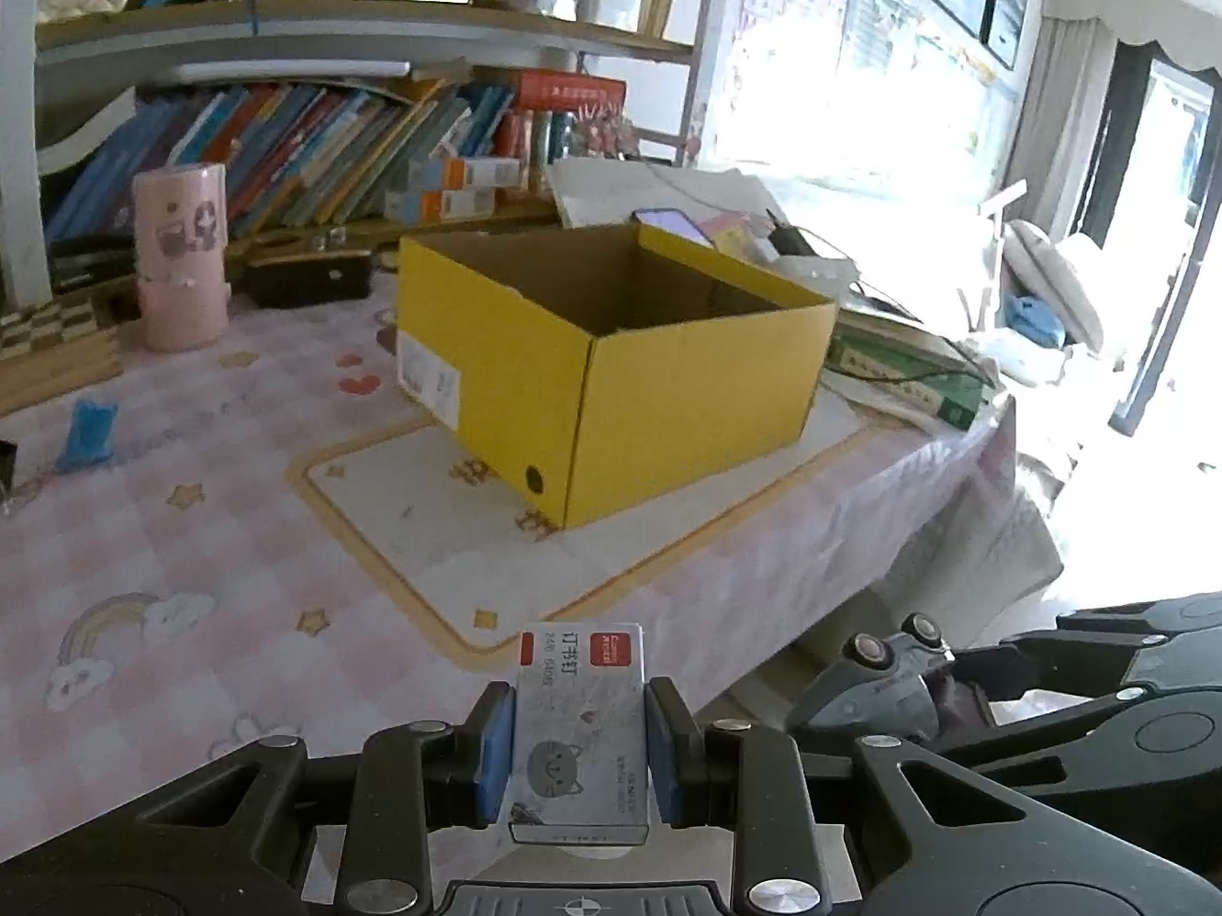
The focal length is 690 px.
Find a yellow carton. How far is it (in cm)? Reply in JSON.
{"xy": [611, 375], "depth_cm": 34.1}
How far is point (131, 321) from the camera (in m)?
0.57
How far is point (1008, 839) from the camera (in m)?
0.06
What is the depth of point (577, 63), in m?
1.05
